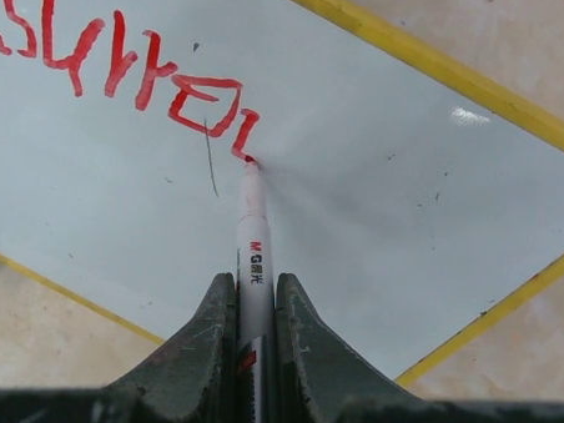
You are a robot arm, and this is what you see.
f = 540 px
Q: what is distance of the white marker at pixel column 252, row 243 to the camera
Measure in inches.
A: The depth is 5.4 inches.
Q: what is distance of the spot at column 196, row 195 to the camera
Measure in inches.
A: The depth is 8.1 inches.
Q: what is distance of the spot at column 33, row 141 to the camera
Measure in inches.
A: The depth is 8.4 inches.
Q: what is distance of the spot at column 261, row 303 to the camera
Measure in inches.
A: The depth is 4.7 inches.
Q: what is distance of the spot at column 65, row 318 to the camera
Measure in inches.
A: The depth is 12.4 inches.
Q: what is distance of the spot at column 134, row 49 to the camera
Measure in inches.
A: The depth is 6.7 inches.
